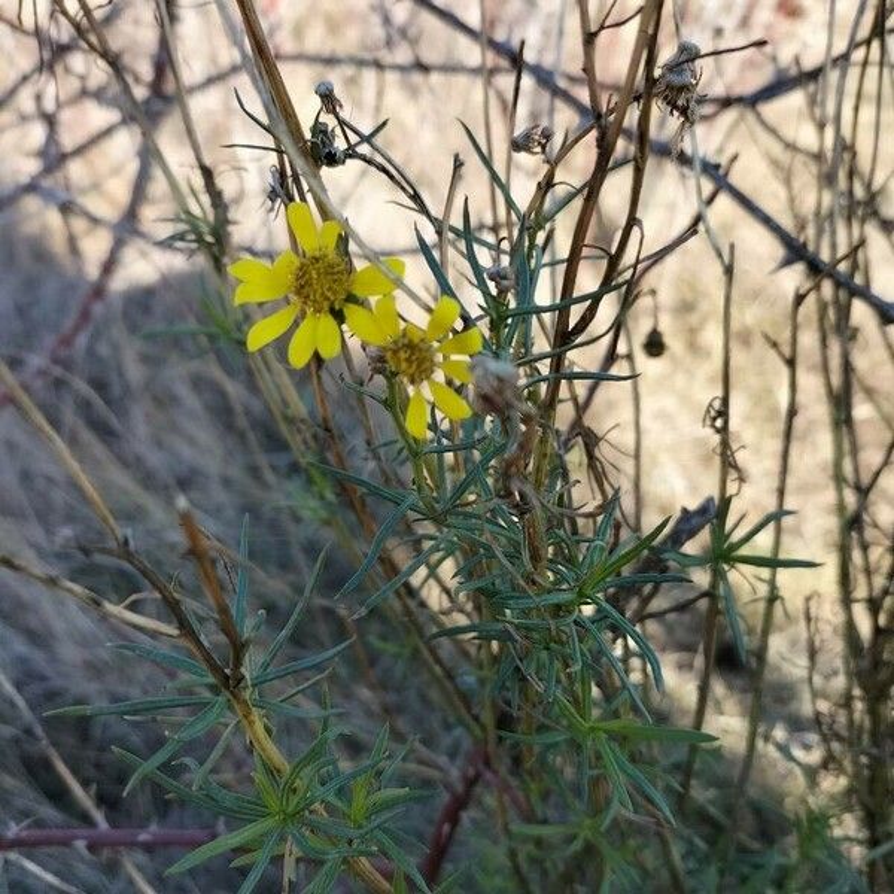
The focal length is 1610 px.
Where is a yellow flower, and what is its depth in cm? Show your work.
Location: (307, 288)
Endpoints: (246, 346), (343, 255)
Apparent size = √((343 − 246)² + (346 − 255)²) = 133 px
Physical size ≈ 2.1 cm
Distance = focal length × physical size / apparent size = 1610 × 2.1 / 133 = 25.4 cm
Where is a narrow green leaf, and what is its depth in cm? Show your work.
Location: (294, 614)
Endpoints: (261, 674), (328, 547)
Apparent size = √((328 − 261)² + (674 − 547)²) = 144 px
Physical size ≈ 2.4 cm
Distance = focal length × physical size / apparent size = 1610 × 2.4 / 144 = 26.8 cm
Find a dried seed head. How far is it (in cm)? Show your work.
Location: (680, 90)
Endpoints: (675, 155), (683, 40)
Apparent size = √((683 − 675)² + (155 − 40)²) = 115 px
Physical size ≈ 1.8 cm
Distance = focal length × physical size / apparent size = 1610 × 1.8 / 115 = 25.2 cm
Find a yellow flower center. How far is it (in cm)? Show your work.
Location: (319, 282)
Endpoints: (303, 312), (335, 254)
Apparent size = √((335 − 303)² + (312 − 254)²) = 66 px
Physical size ≈ 1.1 cm
Distance = focal length × physical size / apparent size = 1610 × 1.1 / 66 = 26.8 cm
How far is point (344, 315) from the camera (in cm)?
25.8
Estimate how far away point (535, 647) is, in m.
0.282
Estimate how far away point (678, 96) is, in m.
0.252
